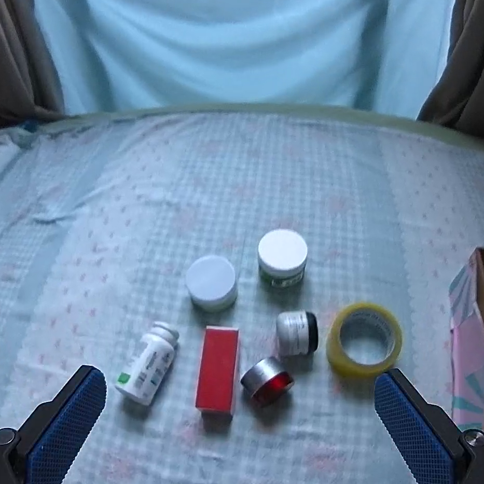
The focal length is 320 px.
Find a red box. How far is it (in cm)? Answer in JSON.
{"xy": [218, 374], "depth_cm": 35.6}
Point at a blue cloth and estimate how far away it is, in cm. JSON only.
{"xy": [242, 29], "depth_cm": 72.2}
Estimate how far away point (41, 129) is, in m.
0.793
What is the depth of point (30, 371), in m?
0.402
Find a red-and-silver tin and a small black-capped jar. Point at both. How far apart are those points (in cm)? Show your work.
Red-and-silver tin: at (267, 382), depth ≈ 34.0 cm
Small black-capped jar: at (297, 333), depth ≈ 36.9 cm
Offset across the image ≈ 6.3 cm
Depth offset = 36.9 - 34.0 = 2.9 cm
Total distance = sqrt(offset across the image^2 + depth offset^2) = sqrt(6.3^2 + 2.9^2) = 6.9 cm
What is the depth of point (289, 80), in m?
0.843
